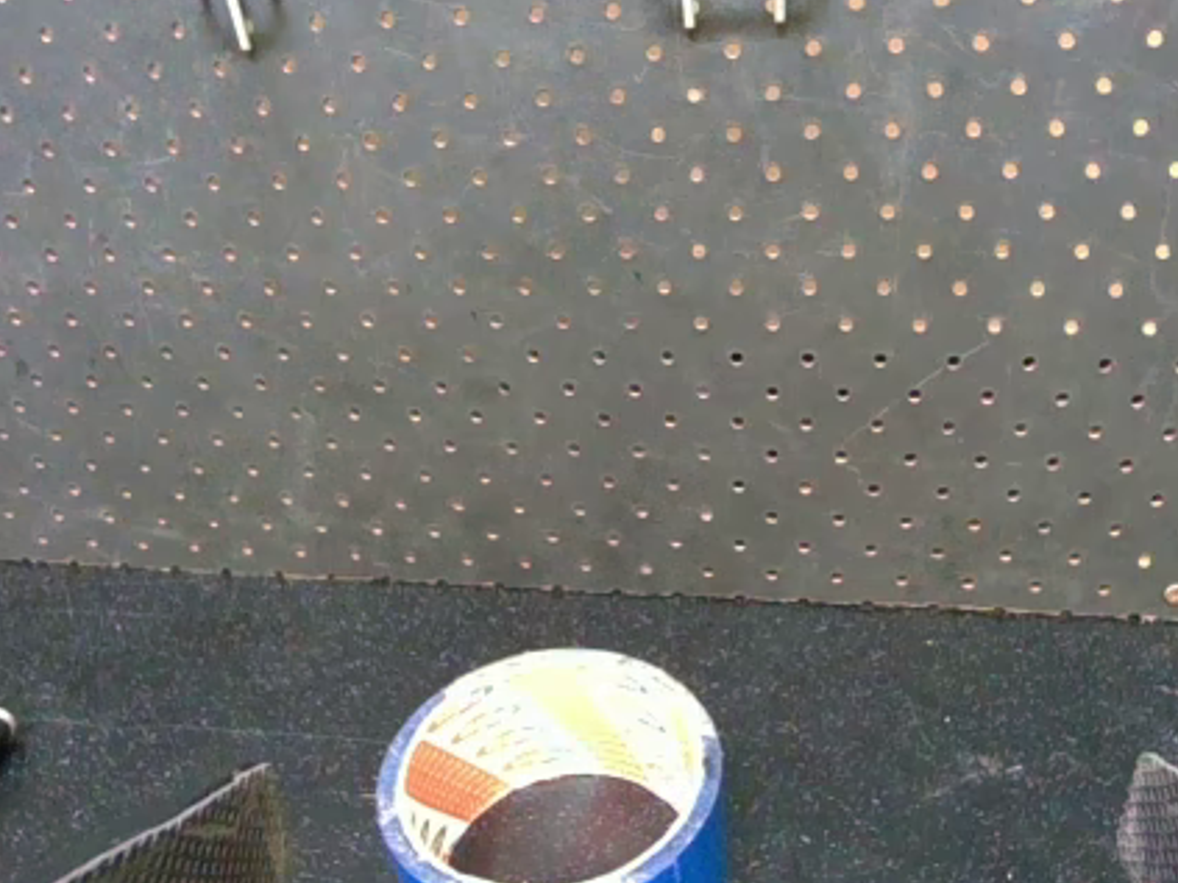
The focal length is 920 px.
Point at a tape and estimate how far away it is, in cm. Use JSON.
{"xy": [552, 767], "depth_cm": 29.5}
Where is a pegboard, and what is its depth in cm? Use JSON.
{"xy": [1023, 299], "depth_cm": 30.6}
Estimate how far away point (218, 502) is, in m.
0.394
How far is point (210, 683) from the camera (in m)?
0.347
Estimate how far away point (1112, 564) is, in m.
0.343
